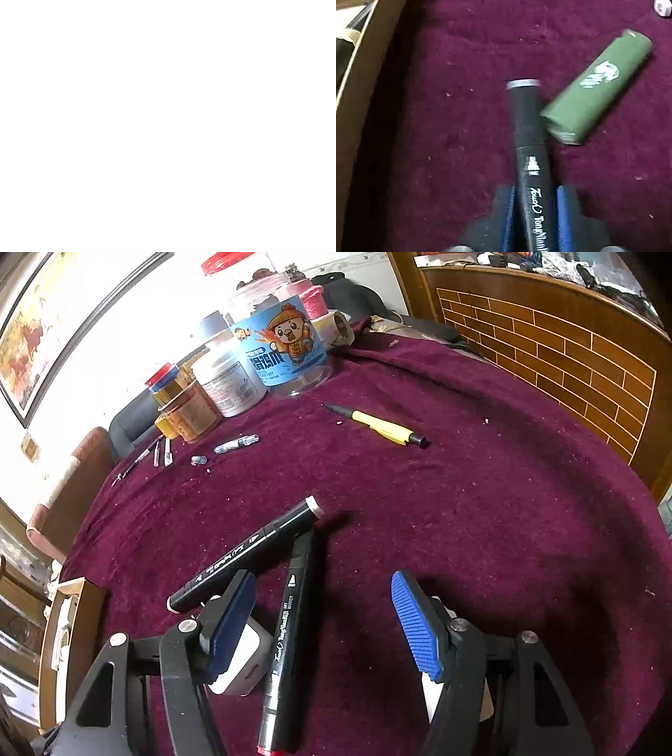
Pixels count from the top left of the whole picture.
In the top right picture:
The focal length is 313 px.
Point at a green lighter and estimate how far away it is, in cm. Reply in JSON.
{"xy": [596, 91], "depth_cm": 14.6}
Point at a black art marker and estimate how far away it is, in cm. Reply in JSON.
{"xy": [528, 147], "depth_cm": 12.4}
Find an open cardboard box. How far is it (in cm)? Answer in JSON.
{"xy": [368, 56], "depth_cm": 14.1}
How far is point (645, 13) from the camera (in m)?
0.195
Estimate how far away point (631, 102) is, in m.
0.154
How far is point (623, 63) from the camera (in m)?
0.155
